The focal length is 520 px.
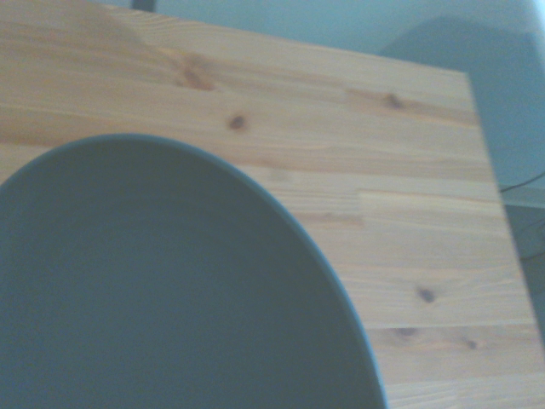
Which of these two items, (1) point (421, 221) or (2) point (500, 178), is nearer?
(1) point (421, 221)

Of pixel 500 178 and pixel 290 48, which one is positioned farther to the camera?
pixel 500 178

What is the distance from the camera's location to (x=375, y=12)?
3.381ft

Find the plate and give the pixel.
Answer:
(162, 290)

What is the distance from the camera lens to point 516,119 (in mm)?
1358

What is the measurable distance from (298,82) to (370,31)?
0.56m

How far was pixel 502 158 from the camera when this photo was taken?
150.9cm

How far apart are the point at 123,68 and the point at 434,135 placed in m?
0.36

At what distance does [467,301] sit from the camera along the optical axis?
516mm

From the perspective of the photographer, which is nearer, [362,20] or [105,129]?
[105,129]

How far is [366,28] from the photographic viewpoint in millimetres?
1065

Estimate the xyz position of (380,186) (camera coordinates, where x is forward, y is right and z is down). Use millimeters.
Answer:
(549, 114, -20)

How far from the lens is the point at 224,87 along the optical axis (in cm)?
54.1

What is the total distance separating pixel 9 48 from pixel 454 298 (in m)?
0.48

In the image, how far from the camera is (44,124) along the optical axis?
17.84 inches

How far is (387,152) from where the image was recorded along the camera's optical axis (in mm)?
575

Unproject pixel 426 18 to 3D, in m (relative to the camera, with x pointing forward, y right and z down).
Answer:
(1.051, 0.310, -0.376)

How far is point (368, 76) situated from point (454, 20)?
552 mm
